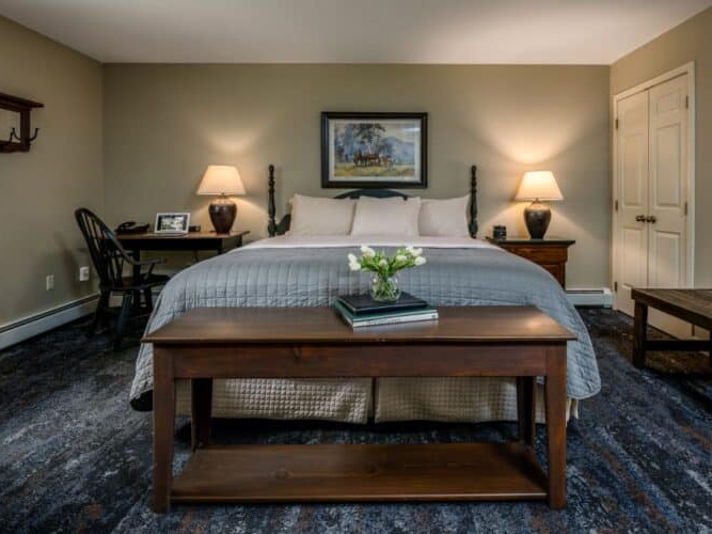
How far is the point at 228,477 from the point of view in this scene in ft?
5.51

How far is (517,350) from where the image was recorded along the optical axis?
4.93 feet

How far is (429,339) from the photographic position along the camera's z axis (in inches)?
58.6

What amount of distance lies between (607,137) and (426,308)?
3751 millimetres

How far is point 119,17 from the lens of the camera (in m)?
3.46

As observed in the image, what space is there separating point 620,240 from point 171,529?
14.0 ft

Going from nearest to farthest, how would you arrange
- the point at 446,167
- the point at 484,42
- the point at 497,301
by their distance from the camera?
the point at 497,301, the point at 484,42, the point at 446,167

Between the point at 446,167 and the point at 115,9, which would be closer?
the point at 115,9

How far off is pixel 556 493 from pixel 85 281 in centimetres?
422

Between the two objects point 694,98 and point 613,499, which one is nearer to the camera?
point 613,499

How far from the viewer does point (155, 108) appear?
4620 millimetres

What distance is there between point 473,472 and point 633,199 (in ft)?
11.2

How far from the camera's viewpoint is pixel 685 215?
3432 mm

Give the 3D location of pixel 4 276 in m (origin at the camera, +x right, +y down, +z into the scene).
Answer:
(-2.47, 0.06, 3.54)

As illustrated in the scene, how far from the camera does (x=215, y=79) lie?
15.0 feet

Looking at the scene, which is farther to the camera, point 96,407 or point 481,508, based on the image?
point 96,407

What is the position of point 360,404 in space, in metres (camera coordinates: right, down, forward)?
(0.02, 0.58, 2.10)

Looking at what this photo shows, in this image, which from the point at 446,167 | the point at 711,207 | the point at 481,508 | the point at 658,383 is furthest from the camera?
the point at 446,167

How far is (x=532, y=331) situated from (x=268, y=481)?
995 mm

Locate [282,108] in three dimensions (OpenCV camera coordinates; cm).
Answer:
(-68, -146, 459)

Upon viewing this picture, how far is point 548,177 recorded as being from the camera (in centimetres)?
427

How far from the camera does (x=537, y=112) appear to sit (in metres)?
4.55

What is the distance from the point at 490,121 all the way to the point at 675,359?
2575 mm
